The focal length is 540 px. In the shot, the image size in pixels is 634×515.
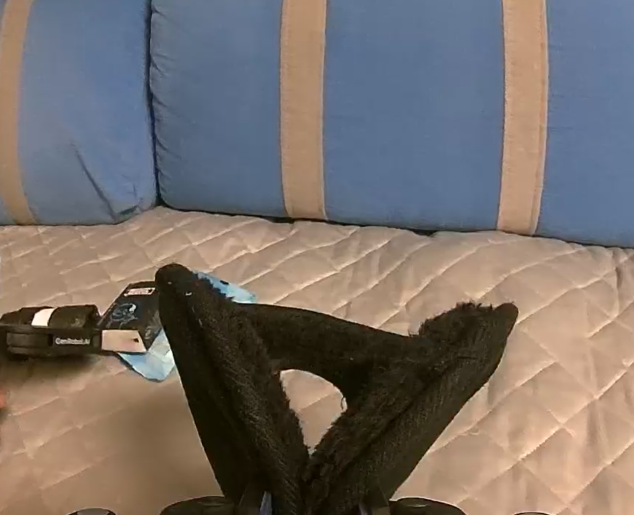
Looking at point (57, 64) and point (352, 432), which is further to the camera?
point (57, 64)

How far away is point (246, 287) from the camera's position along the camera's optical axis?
51.1cm

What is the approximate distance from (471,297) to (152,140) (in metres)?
0.403

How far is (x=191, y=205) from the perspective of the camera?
24.68 inches

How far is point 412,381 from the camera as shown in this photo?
0.118 metres

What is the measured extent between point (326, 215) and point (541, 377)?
0.288 m

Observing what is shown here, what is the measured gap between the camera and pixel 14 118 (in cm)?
59.1

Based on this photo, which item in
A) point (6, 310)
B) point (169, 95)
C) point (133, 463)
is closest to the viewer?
point (133, 463)

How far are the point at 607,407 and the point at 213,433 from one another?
1.088ft

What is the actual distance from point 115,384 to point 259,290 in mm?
161

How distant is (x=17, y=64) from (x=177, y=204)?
28.2 centimetres

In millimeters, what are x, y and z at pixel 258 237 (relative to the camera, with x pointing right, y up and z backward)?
(-62, 21, -580)

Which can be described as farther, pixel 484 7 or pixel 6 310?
pixel 6 310

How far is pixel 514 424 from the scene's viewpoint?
13.41 inches

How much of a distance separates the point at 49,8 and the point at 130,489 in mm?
571

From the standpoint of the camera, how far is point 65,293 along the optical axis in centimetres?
51.5

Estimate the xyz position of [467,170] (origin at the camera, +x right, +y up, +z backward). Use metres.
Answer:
(0.145, 0.087, -0.514)

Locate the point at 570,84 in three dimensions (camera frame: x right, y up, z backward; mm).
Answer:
(237, 172, -462)

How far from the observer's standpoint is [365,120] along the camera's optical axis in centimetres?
52.2

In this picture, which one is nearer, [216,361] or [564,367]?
[216,361]

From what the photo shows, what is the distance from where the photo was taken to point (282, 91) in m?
0.534

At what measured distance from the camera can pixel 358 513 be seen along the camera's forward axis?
9.9cm

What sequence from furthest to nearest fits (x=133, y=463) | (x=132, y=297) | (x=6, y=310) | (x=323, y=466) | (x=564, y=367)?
1. (x=6, y=310)
2. (x=132, y=297)
3. (x=564, y=367)
4. (x=133, y=463)
5. (x=323, y=466)
